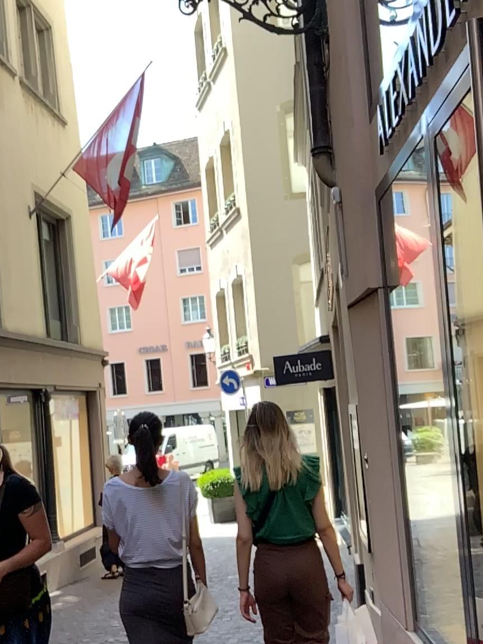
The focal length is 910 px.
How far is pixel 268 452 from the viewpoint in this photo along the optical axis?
402 cm

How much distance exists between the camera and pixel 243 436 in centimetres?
413

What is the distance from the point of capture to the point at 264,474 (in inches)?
158

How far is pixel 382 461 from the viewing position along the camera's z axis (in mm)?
4563

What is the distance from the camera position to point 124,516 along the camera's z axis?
3.93 meters

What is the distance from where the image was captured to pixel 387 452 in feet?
14.9

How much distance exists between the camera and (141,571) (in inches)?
153

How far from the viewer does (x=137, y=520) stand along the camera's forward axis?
3.91 metres
